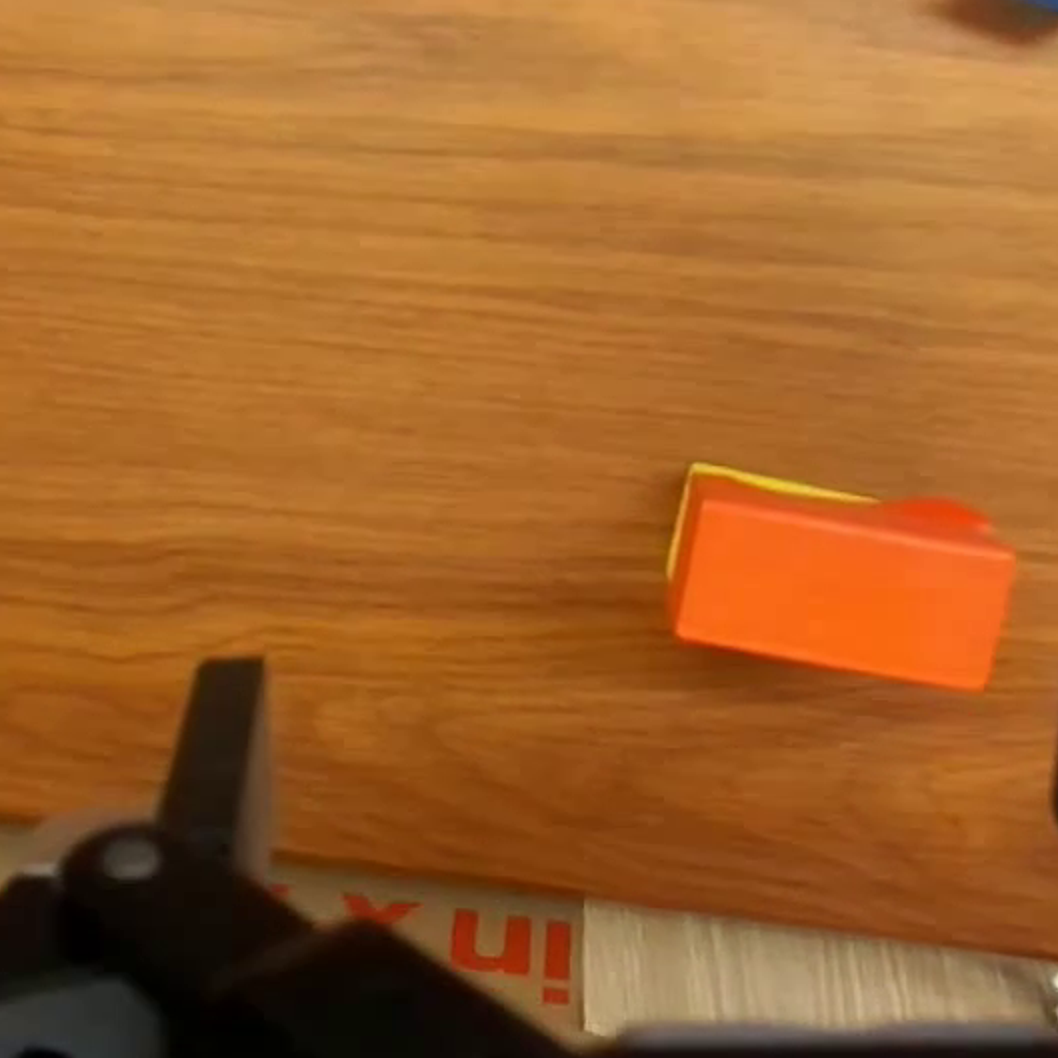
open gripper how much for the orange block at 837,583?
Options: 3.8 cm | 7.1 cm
3.8 cm
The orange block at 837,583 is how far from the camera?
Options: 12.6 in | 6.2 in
12.6 in
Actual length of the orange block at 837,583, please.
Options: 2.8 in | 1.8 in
2.8 in
